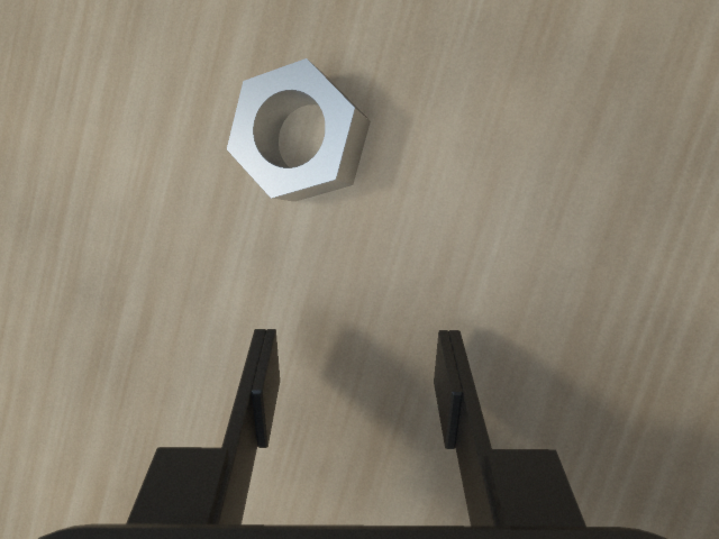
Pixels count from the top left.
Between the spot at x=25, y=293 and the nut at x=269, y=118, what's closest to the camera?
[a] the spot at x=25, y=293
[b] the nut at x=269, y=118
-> [b] the nut at x=269, y=118
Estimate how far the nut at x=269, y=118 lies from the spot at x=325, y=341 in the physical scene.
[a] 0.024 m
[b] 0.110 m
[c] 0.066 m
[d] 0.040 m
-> [c] 0.066 m
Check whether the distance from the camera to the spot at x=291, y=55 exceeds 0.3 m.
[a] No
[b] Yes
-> [a] No
